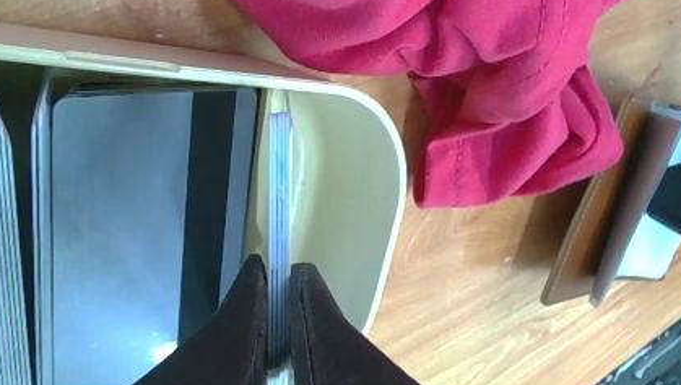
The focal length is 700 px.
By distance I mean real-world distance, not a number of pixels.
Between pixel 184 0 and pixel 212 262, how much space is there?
7.3 cm

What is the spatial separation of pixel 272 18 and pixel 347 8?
0.02 m

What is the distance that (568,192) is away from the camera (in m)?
0.36

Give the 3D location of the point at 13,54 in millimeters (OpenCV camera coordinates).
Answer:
(-57, -24, 119)

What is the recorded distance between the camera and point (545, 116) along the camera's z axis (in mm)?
232

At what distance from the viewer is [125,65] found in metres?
0.14

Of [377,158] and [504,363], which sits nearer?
[377,158]

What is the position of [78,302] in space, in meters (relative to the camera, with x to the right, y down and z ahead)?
(-0.057, 0.024, 0.149)

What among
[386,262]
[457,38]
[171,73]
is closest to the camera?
[171,73]

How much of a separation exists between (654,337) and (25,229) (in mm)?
474

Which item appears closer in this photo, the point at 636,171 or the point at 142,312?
the point at 142,312

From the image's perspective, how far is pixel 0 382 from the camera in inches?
4.99

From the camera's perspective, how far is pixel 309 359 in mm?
89

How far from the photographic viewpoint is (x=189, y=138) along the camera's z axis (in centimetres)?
15.5

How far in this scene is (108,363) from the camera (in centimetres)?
15.9

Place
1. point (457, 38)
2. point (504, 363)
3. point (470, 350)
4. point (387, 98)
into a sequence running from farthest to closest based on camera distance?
point (504, 363) → point (470, 350) → point (387, 98) → point (457, 38)

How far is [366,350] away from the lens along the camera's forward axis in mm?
94

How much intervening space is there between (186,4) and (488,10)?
0.08 metres

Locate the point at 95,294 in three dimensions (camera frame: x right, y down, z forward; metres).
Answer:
(-0.054, 0.023, 0.152)

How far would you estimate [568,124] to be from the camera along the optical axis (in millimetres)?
247

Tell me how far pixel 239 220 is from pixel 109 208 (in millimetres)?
33

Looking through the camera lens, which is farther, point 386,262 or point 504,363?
point 504,363

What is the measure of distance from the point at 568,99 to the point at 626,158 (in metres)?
0.10
